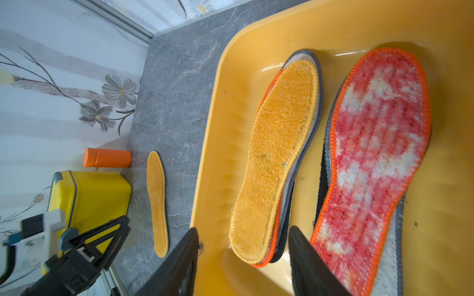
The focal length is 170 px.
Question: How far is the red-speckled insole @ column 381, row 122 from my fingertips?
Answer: Approx. 6.4 in.

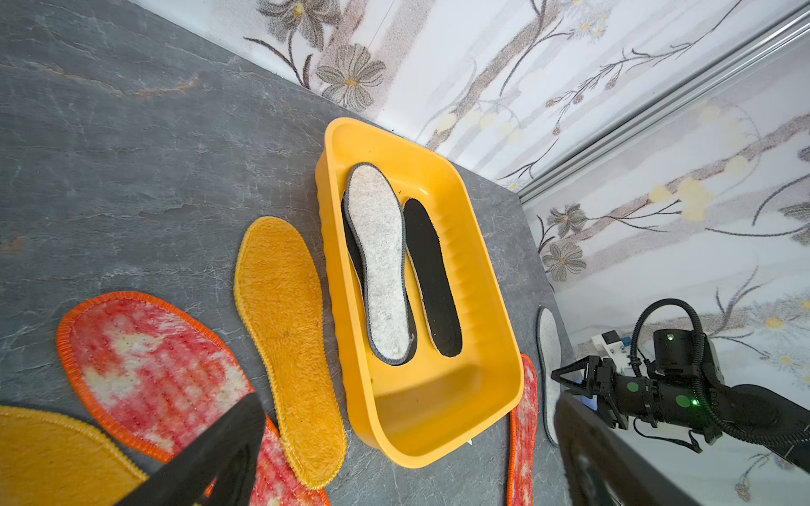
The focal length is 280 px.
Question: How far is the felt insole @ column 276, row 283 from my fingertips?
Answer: Approx. 8.7 in.

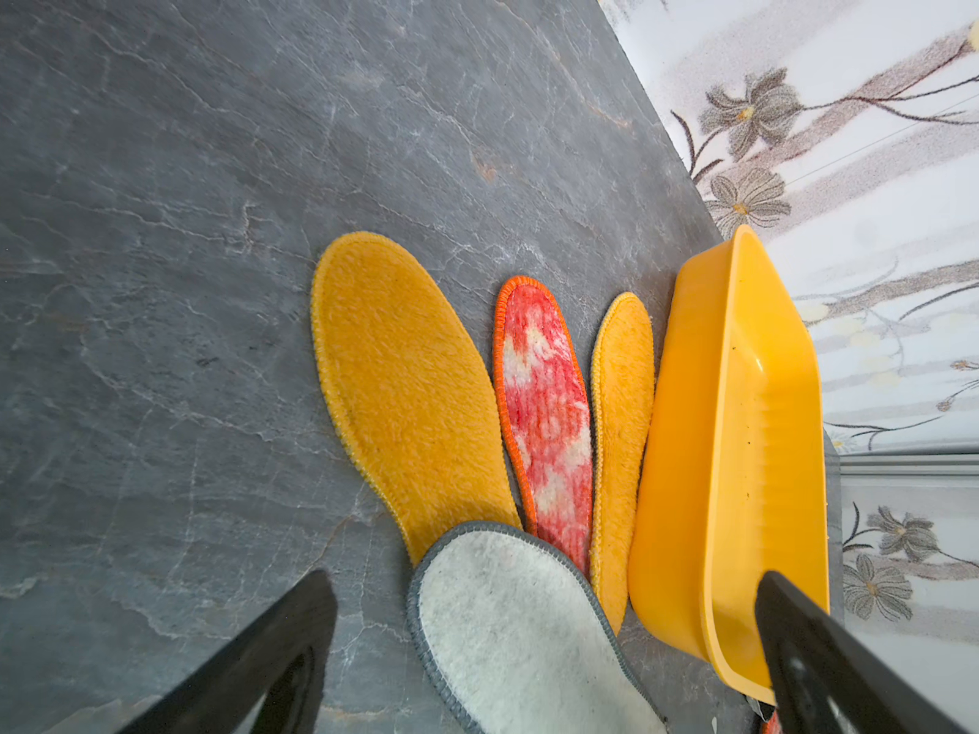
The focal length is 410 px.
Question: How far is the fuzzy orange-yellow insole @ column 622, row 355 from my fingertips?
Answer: Approx. 9.3 in.

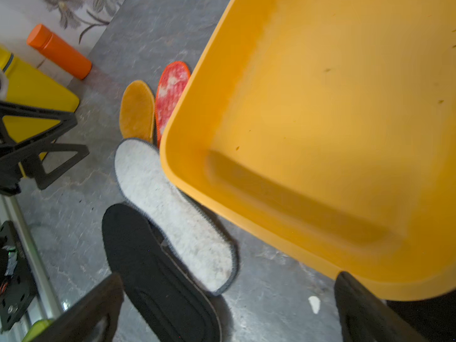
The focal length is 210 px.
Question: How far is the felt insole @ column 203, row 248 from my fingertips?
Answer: Approx. 6.0 in.

